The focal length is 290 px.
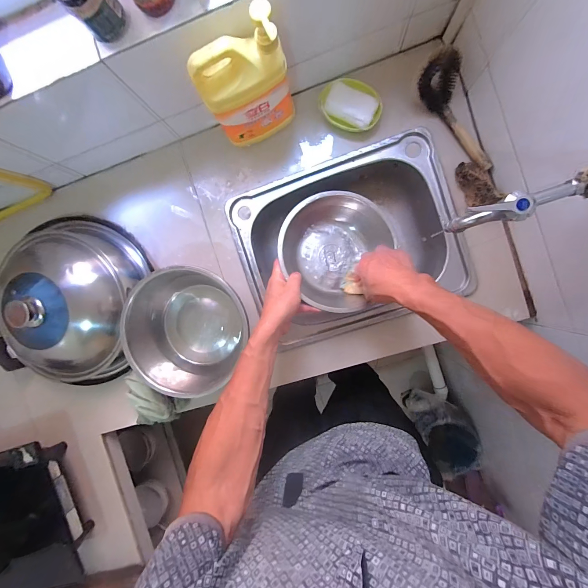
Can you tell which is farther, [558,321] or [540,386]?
[558,321]

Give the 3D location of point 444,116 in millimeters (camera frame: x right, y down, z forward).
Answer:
(305, -359, 577)

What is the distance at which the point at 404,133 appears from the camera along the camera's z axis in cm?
59.5

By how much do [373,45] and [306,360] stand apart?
662mm

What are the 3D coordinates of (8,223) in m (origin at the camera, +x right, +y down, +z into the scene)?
(-0.715, -0.177, 0.715)

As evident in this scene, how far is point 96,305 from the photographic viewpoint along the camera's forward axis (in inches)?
24.09

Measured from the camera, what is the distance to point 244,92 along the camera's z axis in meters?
0.464

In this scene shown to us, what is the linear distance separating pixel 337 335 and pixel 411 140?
44.8 centimetres

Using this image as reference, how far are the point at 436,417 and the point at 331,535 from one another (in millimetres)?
1118

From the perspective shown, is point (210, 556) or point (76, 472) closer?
point (210, 556)

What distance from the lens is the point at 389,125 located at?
1.948 ft

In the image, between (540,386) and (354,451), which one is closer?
(540,386)

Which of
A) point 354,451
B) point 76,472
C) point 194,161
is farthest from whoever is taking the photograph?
point 76,472

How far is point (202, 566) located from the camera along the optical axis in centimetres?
27.3

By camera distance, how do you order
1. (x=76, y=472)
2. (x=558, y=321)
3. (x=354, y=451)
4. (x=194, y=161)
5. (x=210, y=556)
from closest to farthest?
(x=210, y=556) < (x=354, y=451) < (x=558, y=321) < (x=194, y=161) < (x=76, y=472)

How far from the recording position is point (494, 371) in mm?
341

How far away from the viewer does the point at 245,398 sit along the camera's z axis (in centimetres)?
42.1

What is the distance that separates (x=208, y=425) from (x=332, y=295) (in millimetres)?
340

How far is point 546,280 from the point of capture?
547mm

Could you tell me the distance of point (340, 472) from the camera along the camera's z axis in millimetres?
455

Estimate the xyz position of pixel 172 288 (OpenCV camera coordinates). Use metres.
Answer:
(-0.275, -0.013, 0.646)

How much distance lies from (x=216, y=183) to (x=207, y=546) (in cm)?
63.2

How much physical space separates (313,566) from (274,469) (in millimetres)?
313
